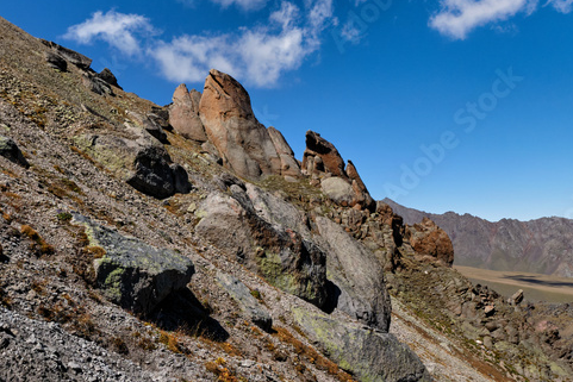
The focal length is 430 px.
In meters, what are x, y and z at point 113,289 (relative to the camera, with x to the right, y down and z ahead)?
(-6.02, 3.45, 15.95)

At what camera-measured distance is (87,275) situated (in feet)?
52.1

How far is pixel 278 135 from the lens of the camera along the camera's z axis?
214ft

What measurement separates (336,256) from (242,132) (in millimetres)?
26621

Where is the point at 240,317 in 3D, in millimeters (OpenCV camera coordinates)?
(-2061, 5923, 20896)

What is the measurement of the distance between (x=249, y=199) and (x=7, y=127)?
21.8m

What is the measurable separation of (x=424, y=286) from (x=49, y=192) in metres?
43.1

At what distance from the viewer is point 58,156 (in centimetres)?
2858

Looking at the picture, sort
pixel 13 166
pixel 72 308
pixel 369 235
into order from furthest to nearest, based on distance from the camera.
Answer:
pixel 369 235, pixel 13 166, pixel 72 308

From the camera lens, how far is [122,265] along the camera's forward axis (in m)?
16.4

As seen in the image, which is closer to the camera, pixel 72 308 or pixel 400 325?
pixel 72 308

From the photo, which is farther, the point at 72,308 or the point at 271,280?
the point at 271,280

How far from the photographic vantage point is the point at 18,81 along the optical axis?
37.7 metres

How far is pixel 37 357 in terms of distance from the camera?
11412mm

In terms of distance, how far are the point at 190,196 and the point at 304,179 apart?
2993 cm

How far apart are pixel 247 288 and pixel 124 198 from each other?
10.6m

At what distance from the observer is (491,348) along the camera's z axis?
45.2 meters

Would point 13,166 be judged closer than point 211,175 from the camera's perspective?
Yes

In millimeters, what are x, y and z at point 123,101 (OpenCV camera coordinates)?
(-21367, -12139, 58534)

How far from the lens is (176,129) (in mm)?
61952

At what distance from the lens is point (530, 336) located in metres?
49.6

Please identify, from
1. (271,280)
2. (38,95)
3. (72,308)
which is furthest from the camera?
(38,95)

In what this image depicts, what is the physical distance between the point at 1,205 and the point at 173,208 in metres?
15.0
